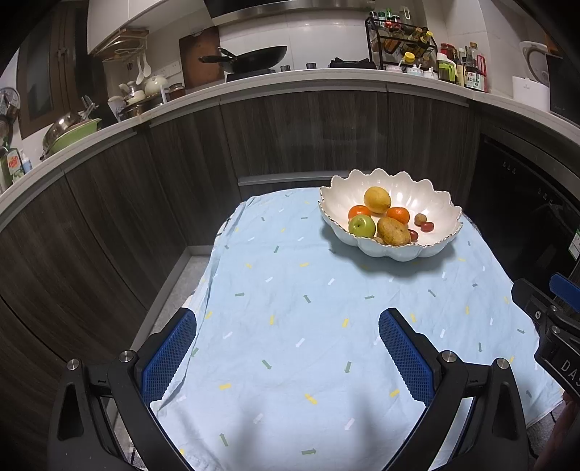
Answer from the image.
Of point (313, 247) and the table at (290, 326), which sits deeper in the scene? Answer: Point (313, 247).
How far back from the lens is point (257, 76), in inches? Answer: 22.3 in.
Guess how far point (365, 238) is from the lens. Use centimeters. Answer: 29.4 cm.
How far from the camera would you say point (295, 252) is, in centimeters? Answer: 38.9 cm.
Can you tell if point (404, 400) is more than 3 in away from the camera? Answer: Yes.
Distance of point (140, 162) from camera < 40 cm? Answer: No.
